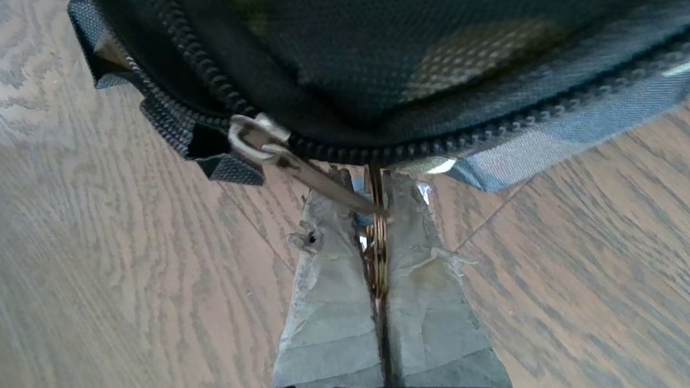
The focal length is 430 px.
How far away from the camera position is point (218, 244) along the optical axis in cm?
27.1

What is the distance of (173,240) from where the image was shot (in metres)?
0.286

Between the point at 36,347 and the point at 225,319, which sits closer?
the point at 225,319

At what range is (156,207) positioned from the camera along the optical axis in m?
0.293

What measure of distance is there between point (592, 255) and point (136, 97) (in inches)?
11.74

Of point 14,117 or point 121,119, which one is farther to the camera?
point 14,117

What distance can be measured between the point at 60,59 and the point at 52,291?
0.621ft

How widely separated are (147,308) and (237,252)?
0.090 metres

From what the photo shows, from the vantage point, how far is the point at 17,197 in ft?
1.174

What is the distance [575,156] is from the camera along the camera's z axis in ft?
0.645

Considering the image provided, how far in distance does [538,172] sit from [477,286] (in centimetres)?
6.2

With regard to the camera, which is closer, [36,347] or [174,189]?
[174,189]

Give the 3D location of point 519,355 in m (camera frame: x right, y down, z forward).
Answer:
(0.083, 0.077, 0.202)

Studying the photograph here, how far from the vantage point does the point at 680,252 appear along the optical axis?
180 millimetres

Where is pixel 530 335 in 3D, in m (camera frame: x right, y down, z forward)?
(0.087, 0.067, 0.200)

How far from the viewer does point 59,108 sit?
13.27 inches

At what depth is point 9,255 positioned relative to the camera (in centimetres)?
36.1
